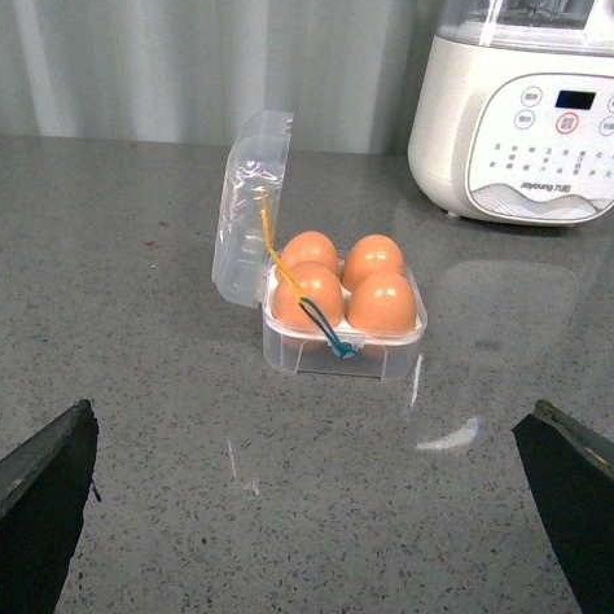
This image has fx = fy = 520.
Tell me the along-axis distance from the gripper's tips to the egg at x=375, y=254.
approx. 0.226m
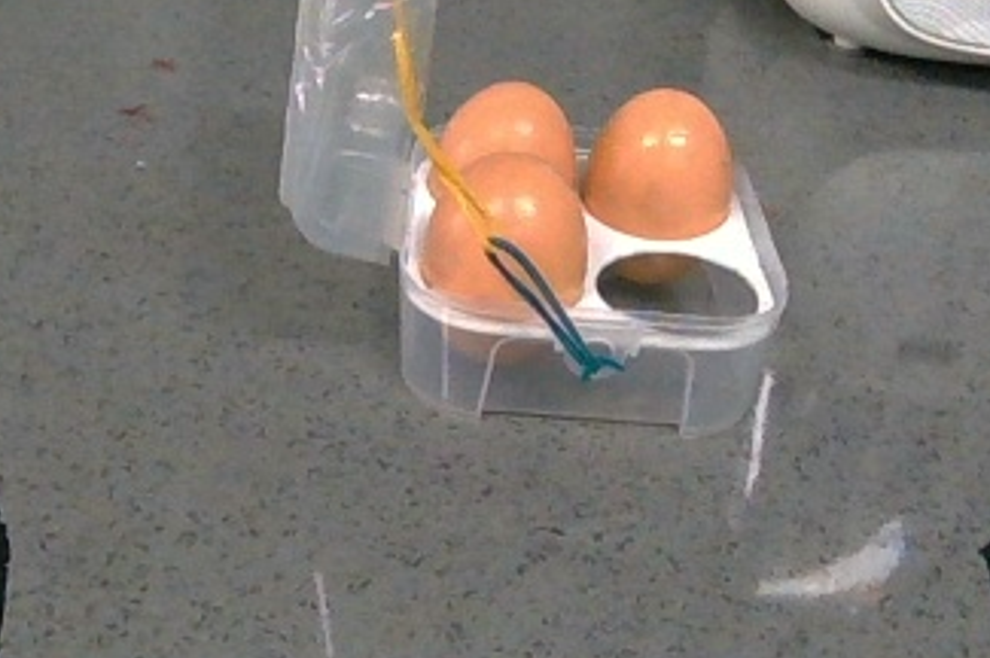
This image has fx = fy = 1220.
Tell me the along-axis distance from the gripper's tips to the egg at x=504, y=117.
approx. 0.234m
